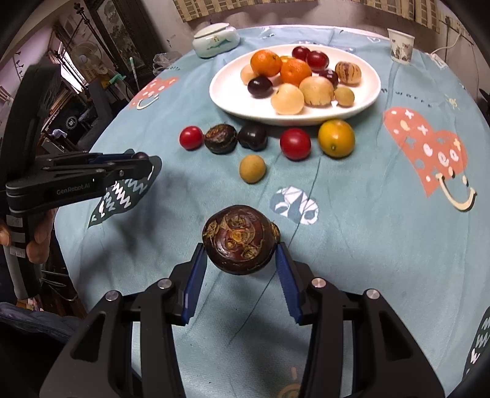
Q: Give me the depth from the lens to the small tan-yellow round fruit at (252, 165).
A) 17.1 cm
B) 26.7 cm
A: A
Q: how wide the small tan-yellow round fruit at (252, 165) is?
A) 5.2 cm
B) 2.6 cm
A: B
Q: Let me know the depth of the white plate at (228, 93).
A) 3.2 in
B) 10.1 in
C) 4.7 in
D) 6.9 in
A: B
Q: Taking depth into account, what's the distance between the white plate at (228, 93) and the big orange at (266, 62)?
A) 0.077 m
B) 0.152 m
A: A
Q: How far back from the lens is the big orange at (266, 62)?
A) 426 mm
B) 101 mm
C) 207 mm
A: C
